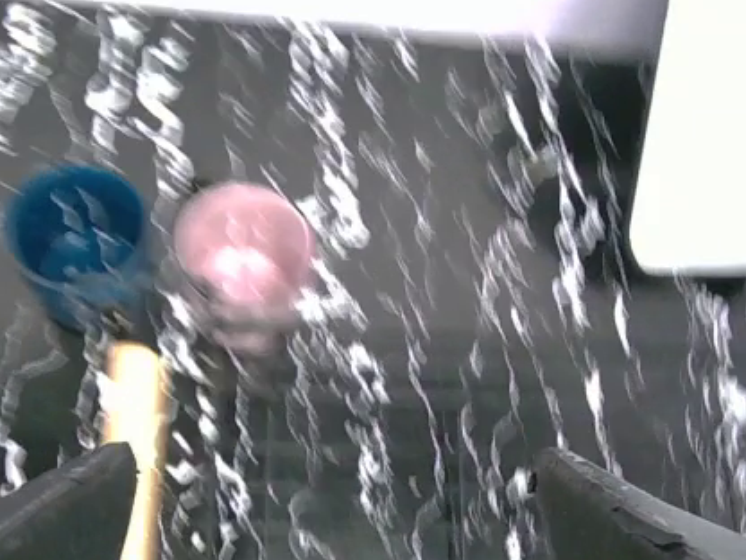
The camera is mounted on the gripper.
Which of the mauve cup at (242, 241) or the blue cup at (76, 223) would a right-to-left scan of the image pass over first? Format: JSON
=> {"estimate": "the mauve cup"}
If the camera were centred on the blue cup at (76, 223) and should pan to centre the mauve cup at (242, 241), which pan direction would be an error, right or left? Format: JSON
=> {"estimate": "left"}
